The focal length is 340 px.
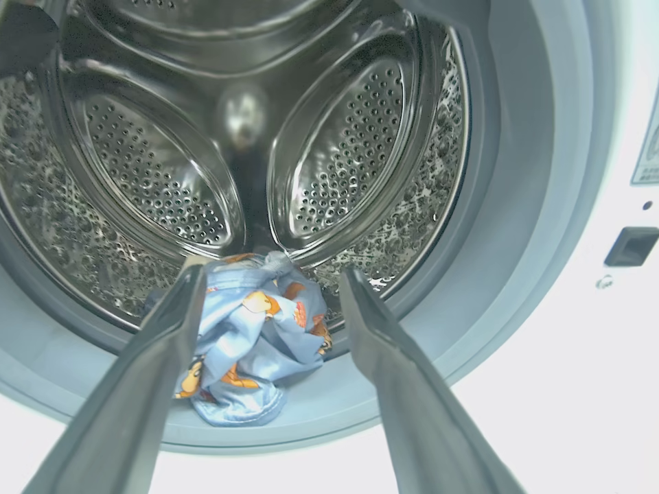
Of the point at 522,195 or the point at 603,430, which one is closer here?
the point at 522,195

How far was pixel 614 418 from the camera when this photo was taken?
9.53 inches

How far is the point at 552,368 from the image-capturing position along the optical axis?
0.732 ft

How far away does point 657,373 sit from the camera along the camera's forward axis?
218 millimetres

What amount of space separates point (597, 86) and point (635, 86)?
0.020 metres

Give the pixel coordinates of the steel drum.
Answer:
(244,123)

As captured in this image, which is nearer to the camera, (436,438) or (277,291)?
(436,438)

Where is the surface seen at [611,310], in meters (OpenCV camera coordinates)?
(0.156, 0.035, 0.203)

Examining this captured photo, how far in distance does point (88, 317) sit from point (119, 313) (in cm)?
2.7

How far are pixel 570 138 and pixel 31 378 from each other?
0.292 m

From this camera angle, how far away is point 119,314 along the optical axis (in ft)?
0.841

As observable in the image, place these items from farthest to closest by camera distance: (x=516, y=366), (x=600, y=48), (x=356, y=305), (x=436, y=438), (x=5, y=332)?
(x=516, y=366) > (x=5, y=332) > (x=600, y=48) > (x=356, y=305) > (x=436, y=438)

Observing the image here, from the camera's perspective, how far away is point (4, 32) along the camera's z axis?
15.7cm

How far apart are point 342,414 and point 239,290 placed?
0.351 feet

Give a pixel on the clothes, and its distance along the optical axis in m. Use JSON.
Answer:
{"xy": [251, 343], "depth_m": 0.200}

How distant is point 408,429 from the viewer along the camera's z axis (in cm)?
6.6

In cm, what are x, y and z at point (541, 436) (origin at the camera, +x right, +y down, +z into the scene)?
(14.0, 12.5, 23.9)

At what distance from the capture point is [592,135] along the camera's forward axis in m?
0.141

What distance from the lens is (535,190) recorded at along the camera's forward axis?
0.157 meters
